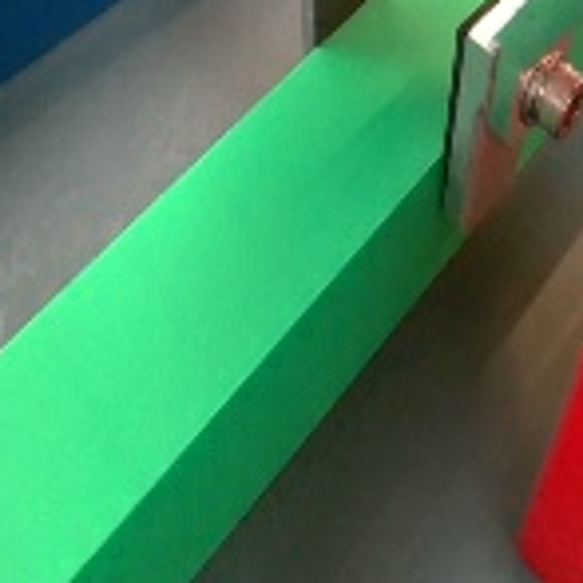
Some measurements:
Depth check: which is nearer the camera, the green bar @ (228, 299) or the point at (29, 200)?
=> the green bar @ (228, 299)
Is the point at (501, 525) out past 30 centimeters from the camera?
=> no
What's the depth of the point at (343, 192) in this frame? I need it in centimetres.
=> 13.7 centimeters
Estimate the distance between the camera and the point at (315, 77). I need it in centimetres.
=> 15.2 centimeters
